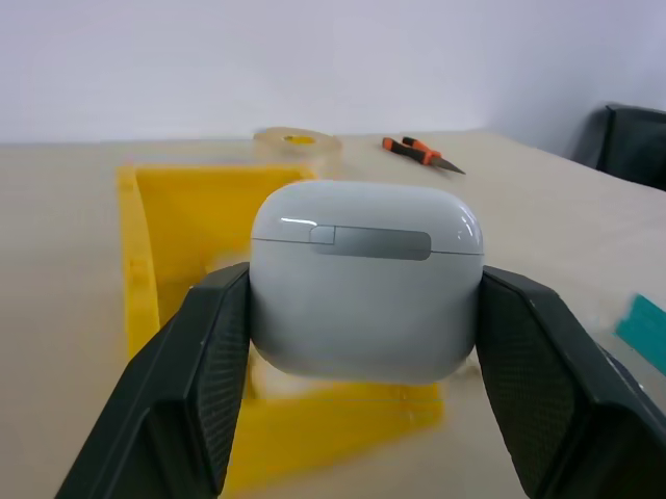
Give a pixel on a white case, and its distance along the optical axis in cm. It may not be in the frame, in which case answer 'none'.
364,276, 8.6 cm
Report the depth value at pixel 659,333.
27.0 cm.
